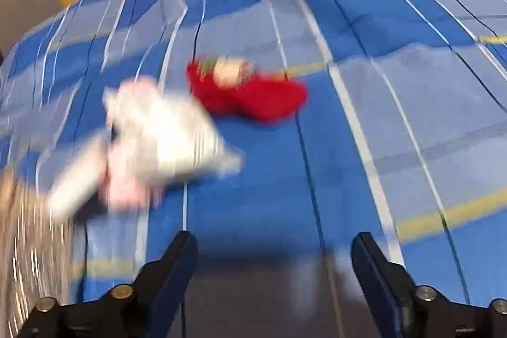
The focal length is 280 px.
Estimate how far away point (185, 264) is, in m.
0.095
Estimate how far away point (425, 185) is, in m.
0.165
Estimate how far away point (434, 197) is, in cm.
15.9
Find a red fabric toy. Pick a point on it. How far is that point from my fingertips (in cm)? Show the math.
Where the fingertips would meet: at (274, 237), depth ≈ 12.9 cm
Red fabric toy: at (250, 97), depth ≈ 20.6 cm
Ahead = object depth - fingertip depth = 20.6 - 12.9 = 7.7 cm
Right of the fingertips ≈ -1.7 cm
Down from the fingertips ≈ -8.2 cm
Distance = √(ahead² + right² + down²) = √(7.7² + (-1.7)² + (-8.2)²) = 11.4 cm
